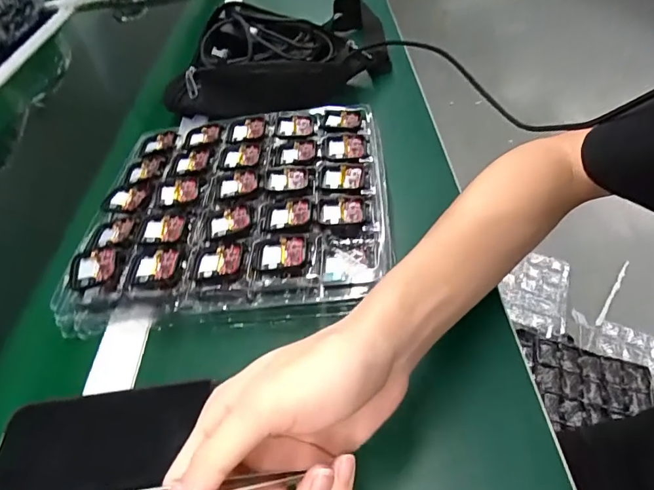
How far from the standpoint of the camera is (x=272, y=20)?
0.595 meters

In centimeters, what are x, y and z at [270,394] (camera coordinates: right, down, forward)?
(-2.7, 7.2, 21.9)

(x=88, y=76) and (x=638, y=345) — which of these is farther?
(x=88, y=76)

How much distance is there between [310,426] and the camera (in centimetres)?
21.9

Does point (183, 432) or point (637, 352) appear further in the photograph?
point (637, 352)

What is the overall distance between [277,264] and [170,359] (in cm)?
12.9

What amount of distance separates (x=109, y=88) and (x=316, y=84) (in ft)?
3.781

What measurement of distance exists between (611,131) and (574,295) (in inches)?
37.79

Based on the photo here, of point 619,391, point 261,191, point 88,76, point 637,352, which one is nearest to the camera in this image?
point 261,191

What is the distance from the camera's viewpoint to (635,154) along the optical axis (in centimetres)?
33.4

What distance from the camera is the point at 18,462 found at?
302 millimetres

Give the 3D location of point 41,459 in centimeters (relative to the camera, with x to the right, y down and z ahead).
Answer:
(-18.9, 14.2, 30.3)

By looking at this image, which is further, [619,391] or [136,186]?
[619,391]

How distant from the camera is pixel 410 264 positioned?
0.980 feet

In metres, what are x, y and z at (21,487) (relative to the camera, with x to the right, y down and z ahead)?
(-0.197, 0.157, 0.296)

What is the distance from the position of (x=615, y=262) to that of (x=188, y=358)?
117.6cm

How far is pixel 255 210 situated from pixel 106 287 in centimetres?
14.7

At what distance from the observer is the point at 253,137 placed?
1.649 ft

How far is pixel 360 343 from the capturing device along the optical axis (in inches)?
9.41

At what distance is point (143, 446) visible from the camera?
31.0cm

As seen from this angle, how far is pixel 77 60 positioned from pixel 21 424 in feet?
4.477

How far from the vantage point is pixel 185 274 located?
40.2cm

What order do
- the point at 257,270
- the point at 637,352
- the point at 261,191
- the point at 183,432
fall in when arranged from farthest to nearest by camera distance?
the point at 637,352 → the point at 261,191 → the point at 257,270 → the point at 183,432
